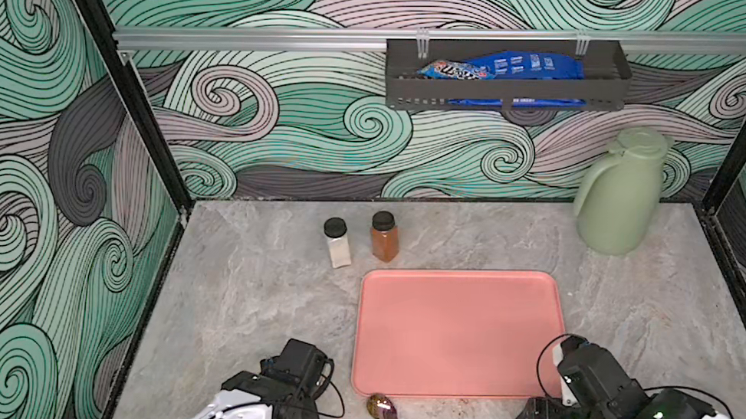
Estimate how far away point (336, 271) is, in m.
1.111
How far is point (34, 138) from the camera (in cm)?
80.5
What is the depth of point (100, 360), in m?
0.966
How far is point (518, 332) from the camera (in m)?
1.017
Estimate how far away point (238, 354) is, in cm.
98.8
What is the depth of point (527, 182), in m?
1.255
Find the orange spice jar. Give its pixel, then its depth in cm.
(385, 233), 107.7 cm
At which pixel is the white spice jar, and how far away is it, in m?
(335, 227), 1.059 m
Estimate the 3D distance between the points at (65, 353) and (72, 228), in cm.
19.8
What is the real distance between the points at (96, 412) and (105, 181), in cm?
40.1
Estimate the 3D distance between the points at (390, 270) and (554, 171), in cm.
43.2
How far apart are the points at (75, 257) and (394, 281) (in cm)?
54.5
